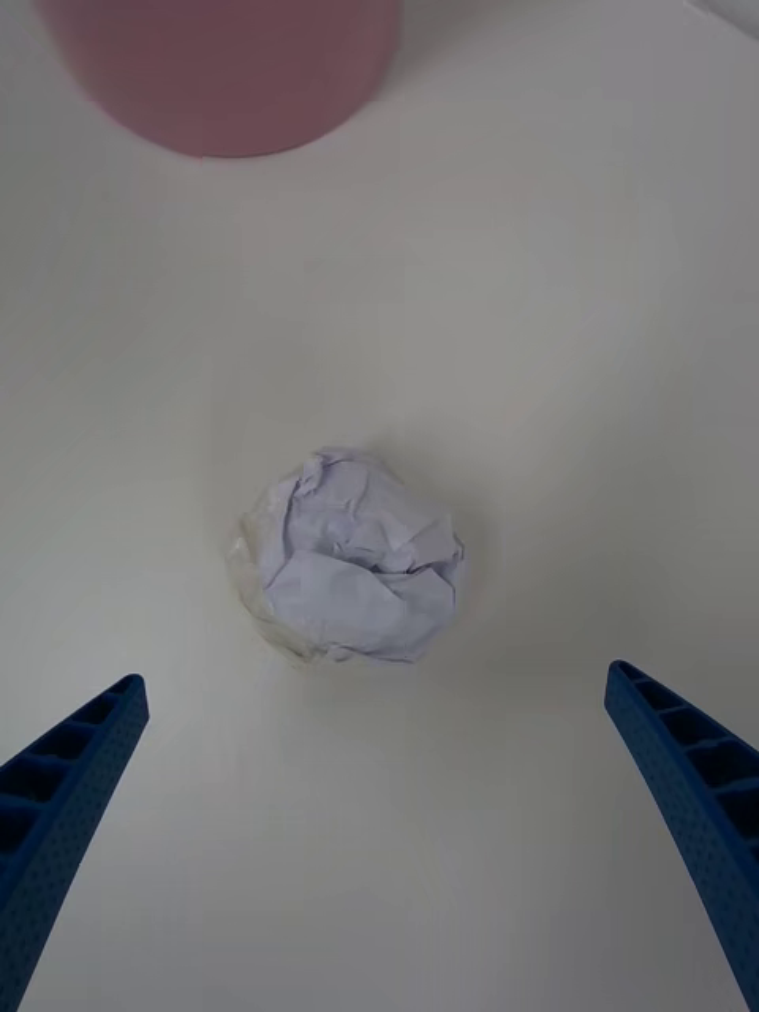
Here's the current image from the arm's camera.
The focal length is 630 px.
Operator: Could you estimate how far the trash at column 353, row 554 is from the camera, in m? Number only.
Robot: 0.166
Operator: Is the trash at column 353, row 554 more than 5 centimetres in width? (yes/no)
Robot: Yes
